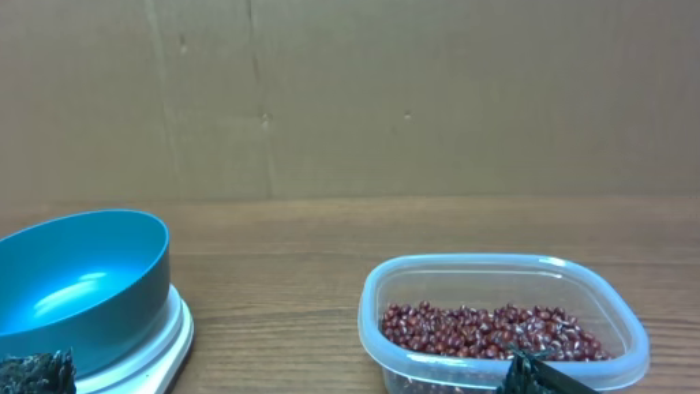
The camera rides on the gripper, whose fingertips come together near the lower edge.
What tool-frame translation puts the tip on the white scale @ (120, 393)?
12.1 cm to the left, 17.3 cm down and 15.8 cm forward, relative to the hand.

How far is the blue bowl @ (63, 286) from the end of the gripper fingers?
About 36.7 cm straight-line.

